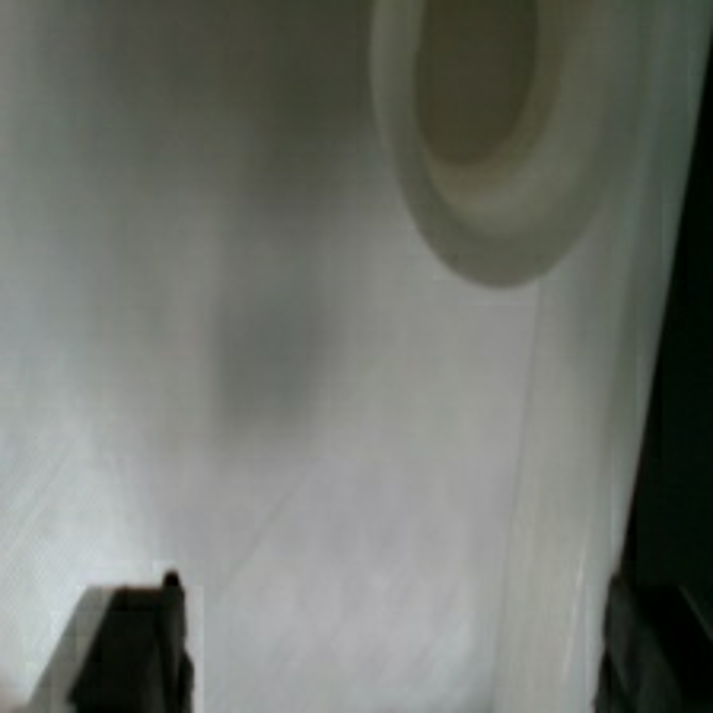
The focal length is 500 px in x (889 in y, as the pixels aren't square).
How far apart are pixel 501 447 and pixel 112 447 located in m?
0.082

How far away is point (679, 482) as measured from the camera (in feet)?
0.369

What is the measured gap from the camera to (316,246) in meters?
0.098

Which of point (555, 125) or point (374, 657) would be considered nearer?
point (555, 125)

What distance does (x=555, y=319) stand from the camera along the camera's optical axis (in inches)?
3.62

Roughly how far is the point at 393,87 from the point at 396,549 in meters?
0.056

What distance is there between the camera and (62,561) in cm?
10.8

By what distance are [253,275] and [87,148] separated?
32 mm

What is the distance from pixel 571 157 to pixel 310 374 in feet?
0.182

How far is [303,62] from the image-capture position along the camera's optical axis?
0.298ft

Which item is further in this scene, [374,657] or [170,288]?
[374,657]

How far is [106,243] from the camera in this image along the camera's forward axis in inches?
3.77

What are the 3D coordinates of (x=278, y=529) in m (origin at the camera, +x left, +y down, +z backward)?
(0.018, 0.022, -0.111)

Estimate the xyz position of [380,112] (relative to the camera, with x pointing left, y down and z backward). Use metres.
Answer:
(-0.003, -0.025, -0.093)

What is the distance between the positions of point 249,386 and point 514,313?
0.055 meters

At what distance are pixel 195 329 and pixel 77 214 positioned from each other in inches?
0.94

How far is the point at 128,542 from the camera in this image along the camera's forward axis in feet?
0.357

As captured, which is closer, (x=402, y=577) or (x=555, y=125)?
(x=555, y=125)

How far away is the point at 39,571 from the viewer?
108mm

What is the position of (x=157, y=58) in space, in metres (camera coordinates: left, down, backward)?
(0.036, -0.029, -0.089)

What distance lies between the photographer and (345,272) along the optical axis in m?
0.099
